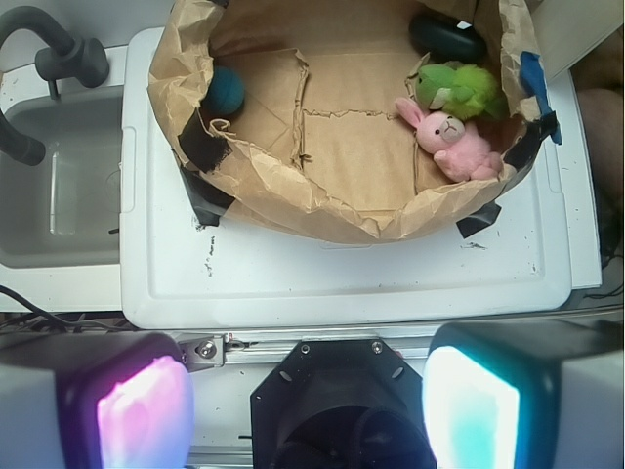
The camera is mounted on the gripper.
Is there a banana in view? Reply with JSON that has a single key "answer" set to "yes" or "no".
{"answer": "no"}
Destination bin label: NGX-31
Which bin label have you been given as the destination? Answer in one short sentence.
The destination bin label is NGX-31.
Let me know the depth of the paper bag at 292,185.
0.169 m
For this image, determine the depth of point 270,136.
0.297 m
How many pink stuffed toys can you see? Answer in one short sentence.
There is one pink stuffed toy.
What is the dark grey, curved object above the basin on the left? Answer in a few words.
A faucet
